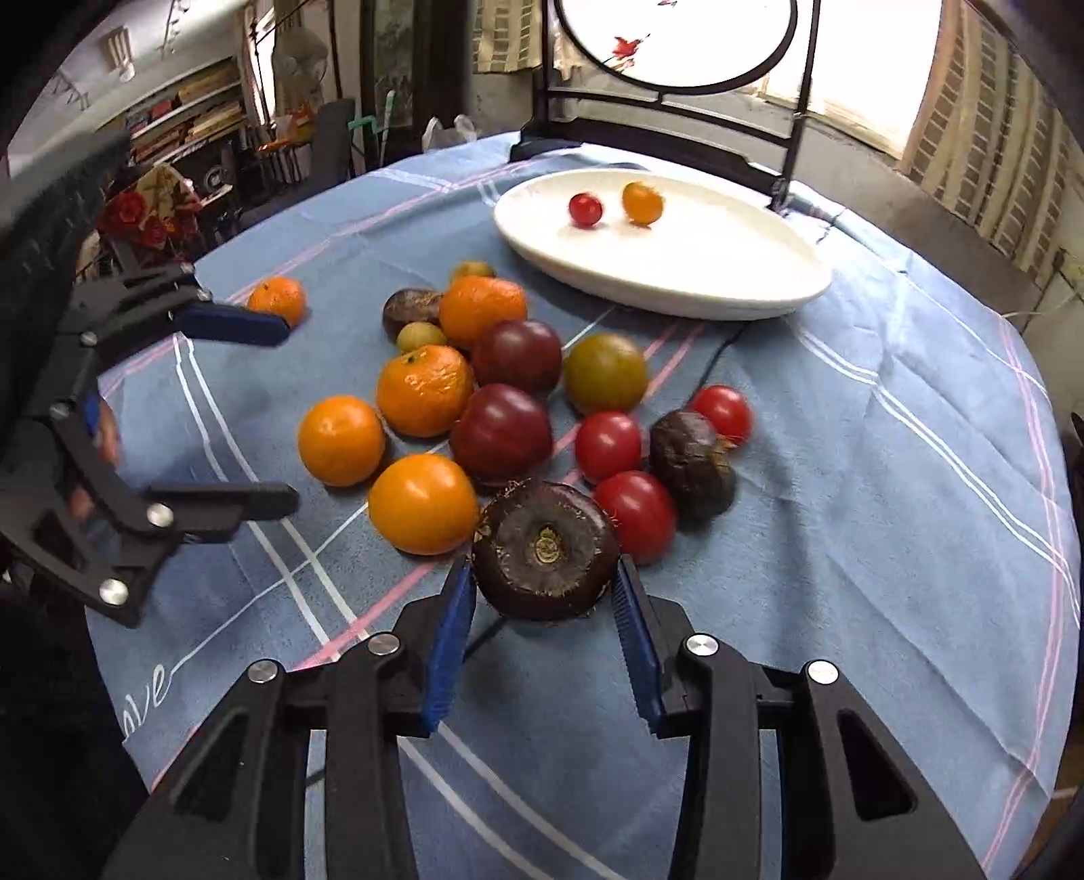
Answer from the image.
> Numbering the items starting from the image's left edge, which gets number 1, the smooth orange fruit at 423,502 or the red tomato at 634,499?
The smooth orange fruit
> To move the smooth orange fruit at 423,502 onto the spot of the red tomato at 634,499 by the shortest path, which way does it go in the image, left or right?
Right
